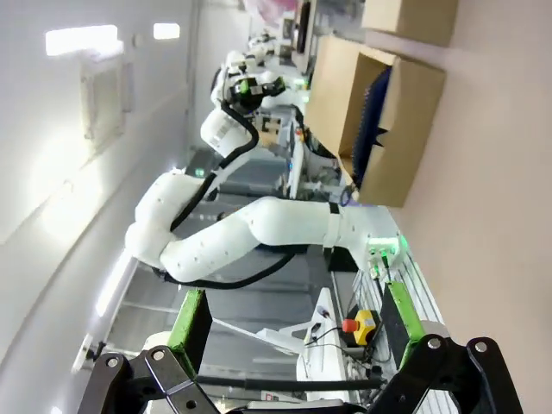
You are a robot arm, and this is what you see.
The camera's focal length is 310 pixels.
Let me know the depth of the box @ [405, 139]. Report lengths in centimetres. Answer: 43.3 centimetres
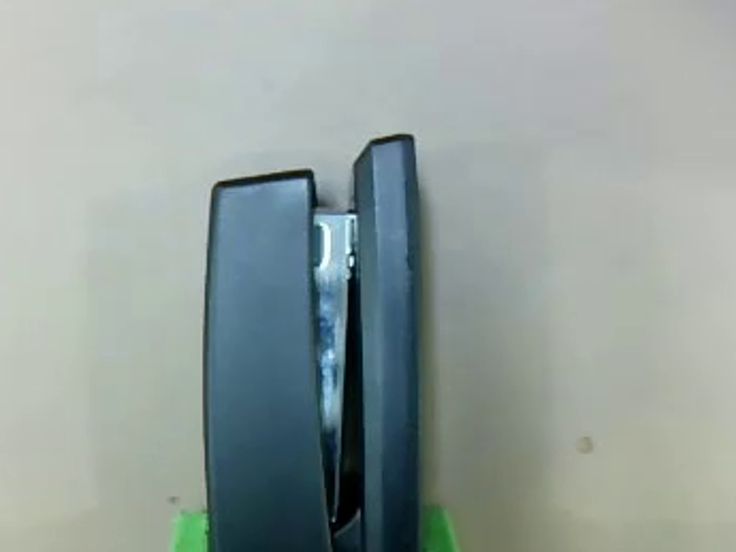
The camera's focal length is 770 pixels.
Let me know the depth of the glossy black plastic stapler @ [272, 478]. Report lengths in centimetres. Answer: 12.2 centimetres
